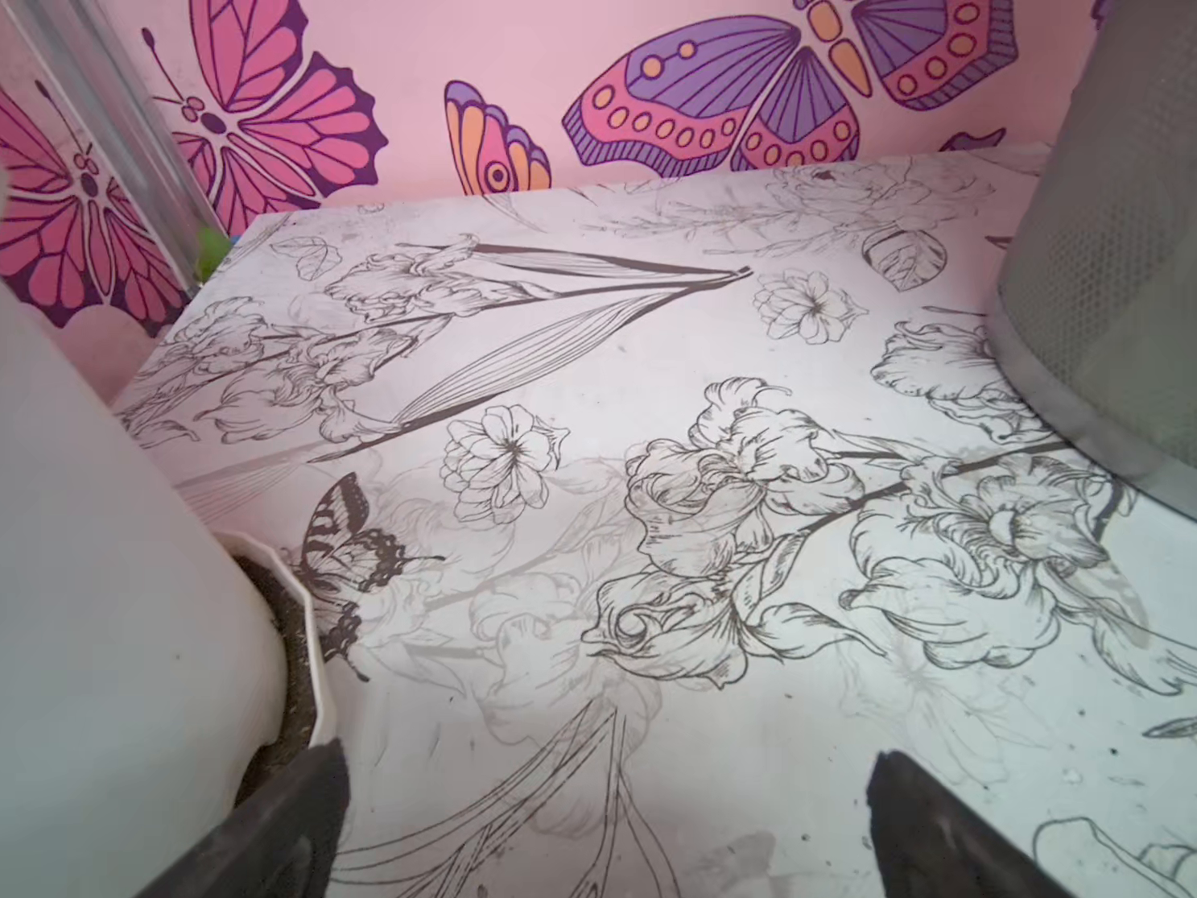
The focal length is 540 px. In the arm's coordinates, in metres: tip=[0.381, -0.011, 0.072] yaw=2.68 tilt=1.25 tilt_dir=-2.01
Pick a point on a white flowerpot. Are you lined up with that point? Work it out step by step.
White flowerpot: pixel (72, 652)
Going straight down, the gripper lands at: (625, 864)
Error right in the image ≈ -0.096 m
Error up in the image ≈ 0.017 m
Image right, in the arm's axes = (cos(yaw), sin(yaw)) = (cos(2.68), sin(2.68)) = (-0.895, 0.445)
Image up, in the arm's axes = (-sin(yaw), cos(yaw)) = (-0.445, -0.895)
Move = error right × image right + error up × image up = -0.096 × (-0.895, 0.445) + 0.017 × (-0.445, -0.895) = (0.078, -0.058) m
Goal = tip + move = (0.381, -0.011) + (0.078, -0.058) = (0.459, -0.069) m
Length of the move = √(0.078² + (-0.058)²) = 0.097 m
Lined up (within 0.02 m)? 0.097 ≥ 0.02, so no
